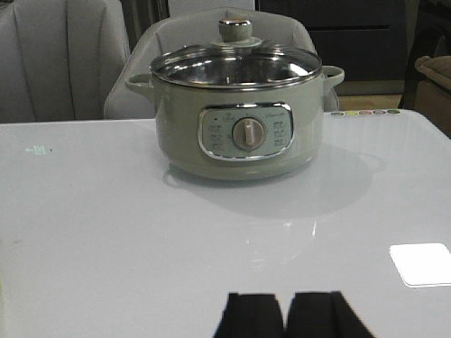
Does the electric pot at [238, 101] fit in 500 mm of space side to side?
Yep.
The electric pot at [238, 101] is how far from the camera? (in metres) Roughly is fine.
Close to 0.53 m.
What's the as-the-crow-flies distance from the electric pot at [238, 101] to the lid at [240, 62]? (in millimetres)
Roughly 102 mm.
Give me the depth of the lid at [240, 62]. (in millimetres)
The depth is 608 mm.
